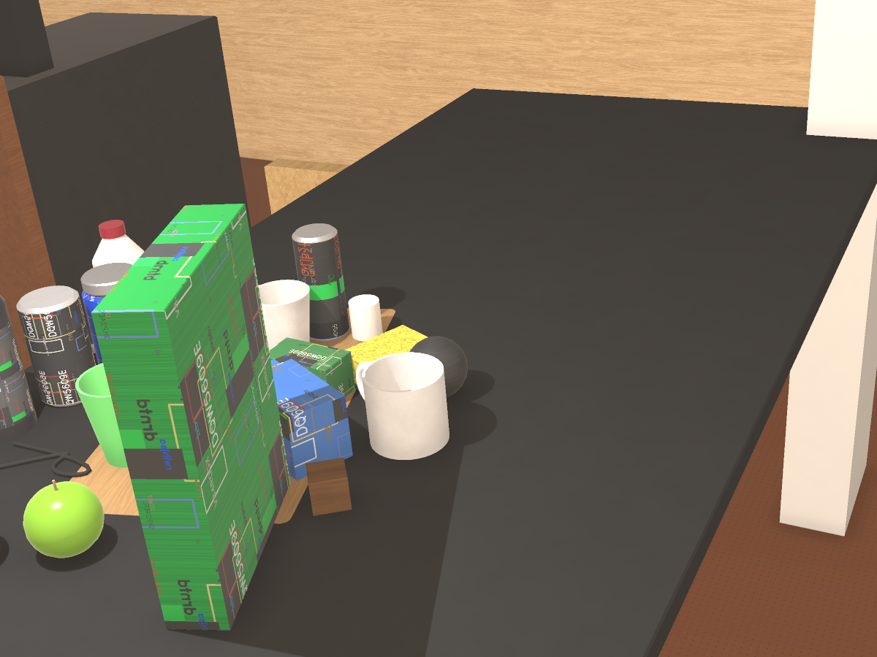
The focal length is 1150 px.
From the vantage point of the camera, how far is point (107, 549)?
1033 millimetres

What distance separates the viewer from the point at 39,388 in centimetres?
127.7

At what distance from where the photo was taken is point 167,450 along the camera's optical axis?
0.847 meters

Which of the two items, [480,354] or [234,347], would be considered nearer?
[234,347]

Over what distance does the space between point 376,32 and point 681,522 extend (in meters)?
3.361

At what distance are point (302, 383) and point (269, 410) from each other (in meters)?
0.100

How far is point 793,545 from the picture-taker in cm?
221.0

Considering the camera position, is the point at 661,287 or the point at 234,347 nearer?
the point at 234,347

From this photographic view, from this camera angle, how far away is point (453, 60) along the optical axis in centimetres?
398.9

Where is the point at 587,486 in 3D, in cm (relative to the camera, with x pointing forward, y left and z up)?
(106.3, -13.8, -14.7)

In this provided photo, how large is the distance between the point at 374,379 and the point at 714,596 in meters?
1.187

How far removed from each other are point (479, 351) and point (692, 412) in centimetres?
26.8

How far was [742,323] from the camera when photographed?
132.9 cm

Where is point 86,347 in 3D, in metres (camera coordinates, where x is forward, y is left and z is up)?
(1.267, 0.389, -0.021)

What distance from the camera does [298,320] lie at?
1.299m

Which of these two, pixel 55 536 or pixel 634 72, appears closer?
pixel 55 536

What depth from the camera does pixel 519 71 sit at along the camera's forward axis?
387.7cm
